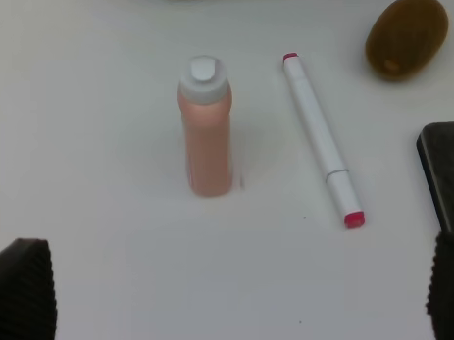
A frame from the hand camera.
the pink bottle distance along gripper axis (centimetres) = 22.2
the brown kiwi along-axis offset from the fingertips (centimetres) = 34.5
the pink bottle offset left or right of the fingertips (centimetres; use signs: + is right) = -1.4
